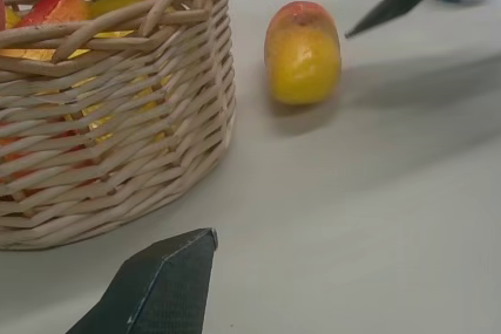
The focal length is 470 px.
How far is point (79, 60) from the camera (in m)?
0.164
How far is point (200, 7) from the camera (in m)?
0.191
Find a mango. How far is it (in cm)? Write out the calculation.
Pixel: (302, 42)
Endpoints: (264, 53), (339, 53)
Size in pixels = 339 - 264 = 75 px
Physical size ~ 4.9 cm
Distance from the camera = focal length * physical size / size in pixels = 470 * 4.9 / 75 = 30.7 cm
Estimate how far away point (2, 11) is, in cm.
24.2
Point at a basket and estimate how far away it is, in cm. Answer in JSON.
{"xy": [67, 145], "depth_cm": 18.3}
